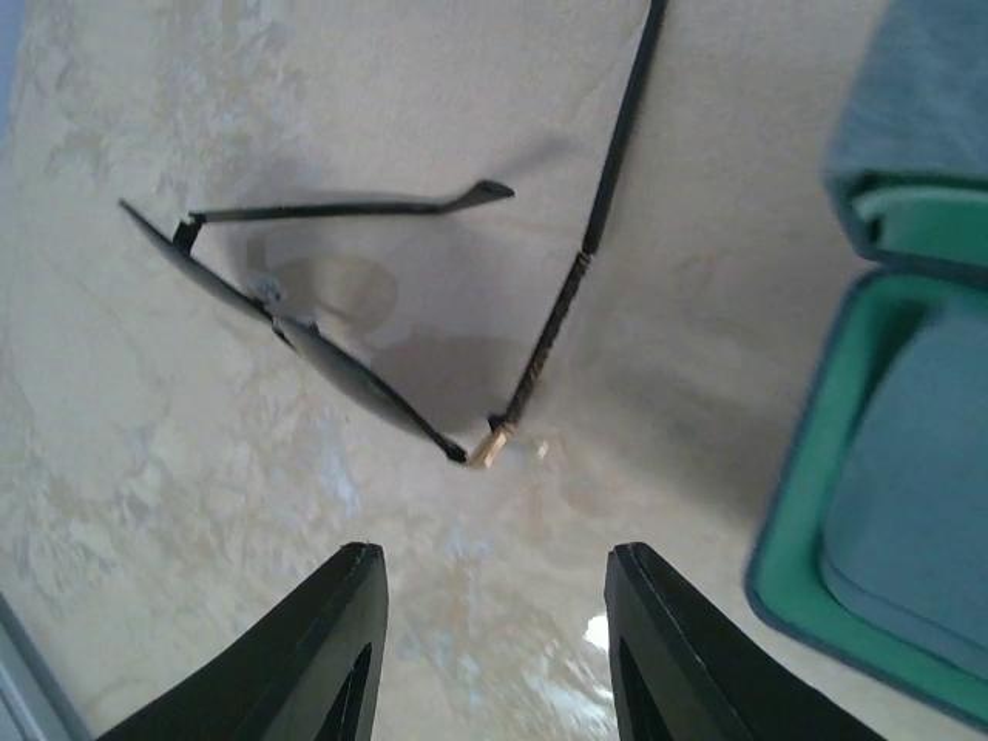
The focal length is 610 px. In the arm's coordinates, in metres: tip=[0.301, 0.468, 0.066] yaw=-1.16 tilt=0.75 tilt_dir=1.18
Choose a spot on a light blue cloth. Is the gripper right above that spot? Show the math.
Light blue cloth: at (903, 554)
Going straight down, the gripper lands at: (622, 523)
Error right in the image ≈ 0.054 m
Error up in the image ≈ 0.003 m
Image right, in the arm's axes = (cos(yaw), sin(yaw)) = (cos(-1.16), sin(-1.16)) = (0.399, -0.917)
Image up, in the arm's axes = (-sin(yaw), cos(yaw)) = (0.917, 0.399)
Move = error right · image right + error up · image up = 0.054 · (0.399, -0.917) + 0.003 · (0.917, 0.399) = (0.024, -0.048) m
New position = tip + move = (0.301, 0.468) + (0.024, -0.048) = (0.325, 0.420) m
Distance to move = √(0.024² + (-0.048)²) = 0.054 m
Lined up (within 0.02 m)? 0.054 ≥ 0.02, so no
